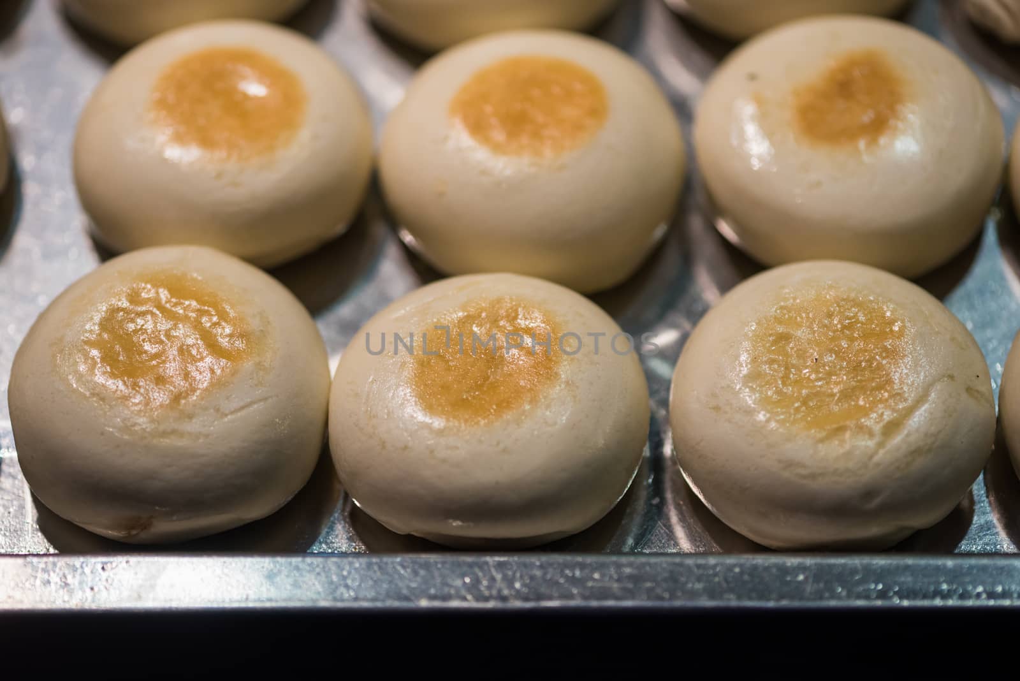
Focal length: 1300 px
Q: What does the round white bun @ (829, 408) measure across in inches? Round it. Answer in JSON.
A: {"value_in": 3}
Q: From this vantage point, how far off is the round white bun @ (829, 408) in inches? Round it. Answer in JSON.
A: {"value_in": 11}
